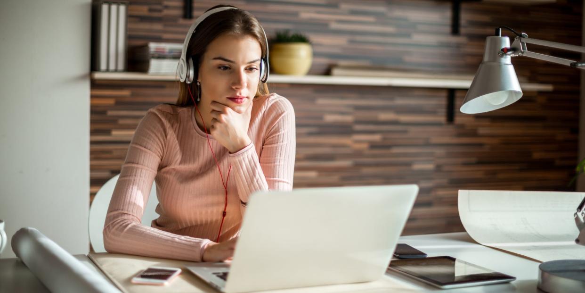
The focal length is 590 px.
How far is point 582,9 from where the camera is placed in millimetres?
3281

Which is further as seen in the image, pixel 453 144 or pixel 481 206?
pixel 453 144

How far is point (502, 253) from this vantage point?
1308mm

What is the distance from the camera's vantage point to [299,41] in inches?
101

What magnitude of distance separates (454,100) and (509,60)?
6.19 feet

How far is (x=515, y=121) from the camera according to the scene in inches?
126

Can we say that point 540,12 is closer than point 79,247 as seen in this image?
No

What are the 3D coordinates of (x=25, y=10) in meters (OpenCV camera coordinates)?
(-1.03, -0.52, 2.26)

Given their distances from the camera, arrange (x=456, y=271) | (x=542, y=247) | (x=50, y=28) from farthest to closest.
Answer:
(x=50, y=28), (x=542, y=247), (x=456, y=271)

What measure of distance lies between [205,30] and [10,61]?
3.85 feet

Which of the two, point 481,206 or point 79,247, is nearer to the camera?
point 481,206

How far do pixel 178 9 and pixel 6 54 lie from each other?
0.71m

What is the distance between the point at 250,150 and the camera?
141cm

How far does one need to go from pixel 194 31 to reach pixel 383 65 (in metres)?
1.56

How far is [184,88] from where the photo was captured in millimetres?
1619

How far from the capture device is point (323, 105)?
2801 mm

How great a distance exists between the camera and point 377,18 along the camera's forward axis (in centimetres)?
288

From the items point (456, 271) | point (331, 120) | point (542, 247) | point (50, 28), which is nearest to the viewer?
point (456, 271)

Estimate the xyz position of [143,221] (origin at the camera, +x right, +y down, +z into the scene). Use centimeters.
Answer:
(-44, 22, 172)

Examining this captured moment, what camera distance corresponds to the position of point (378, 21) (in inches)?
113

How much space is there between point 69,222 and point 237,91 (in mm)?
1280

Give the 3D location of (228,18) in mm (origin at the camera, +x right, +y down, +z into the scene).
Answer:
(-161, -322, 1475)

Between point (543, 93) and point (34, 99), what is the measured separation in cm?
259
